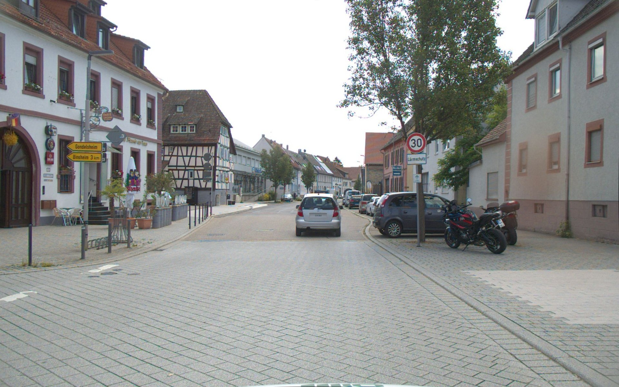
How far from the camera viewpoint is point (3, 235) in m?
18.0

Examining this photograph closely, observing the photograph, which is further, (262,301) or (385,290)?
(385,290)

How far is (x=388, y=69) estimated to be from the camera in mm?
16711

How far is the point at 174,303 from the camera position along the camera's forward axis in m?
7.29

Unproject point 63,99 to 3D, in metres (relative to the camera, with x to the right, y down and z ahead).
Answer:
(-11.26, -3.88, 23.30)

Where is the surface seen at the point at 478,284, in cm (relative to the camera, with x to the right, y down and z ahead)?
(284, 156, 898)

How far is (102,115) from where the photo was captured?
26713mm

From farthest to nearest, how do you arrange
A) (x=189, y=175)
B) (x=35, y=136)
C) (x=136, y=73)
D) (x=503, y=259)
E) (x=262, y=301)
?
1. (x=189, y=175)
2. (x=136, y=73)
3. (x=35, y=136)
4. (x=503, y=259)
5. (x=262, y=301)

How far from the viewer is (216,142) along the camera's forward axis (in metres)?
55.9

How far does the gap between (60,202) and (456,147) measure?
73.6 feet

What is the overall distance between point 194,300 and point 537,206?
60.3ft

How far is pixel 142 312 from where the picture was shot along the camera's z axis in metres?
6.76

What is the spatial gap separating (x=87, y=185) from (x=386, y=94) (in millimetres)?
16087

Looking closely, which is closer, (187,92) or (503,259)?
(503,259)

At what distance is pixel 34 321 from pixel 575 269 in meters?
9.68

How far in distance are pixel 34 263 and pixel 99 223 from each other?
14.2 meters

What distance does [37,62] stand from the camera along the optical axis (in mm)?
21573

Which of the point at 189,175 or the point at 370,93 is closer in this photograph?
the point at 370,93

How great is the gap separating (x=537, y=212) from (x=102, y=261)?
1753cm

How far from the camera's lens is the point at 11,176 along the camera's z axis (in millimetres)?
20575

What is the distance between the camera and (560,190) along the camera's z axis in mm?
19776

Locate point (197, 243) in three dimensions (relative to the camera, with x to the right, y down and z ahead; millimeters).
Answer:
(-3957, 1707, 17566)

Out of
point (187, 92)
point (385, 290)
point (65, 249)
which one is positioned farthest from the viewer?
point (187, 92)
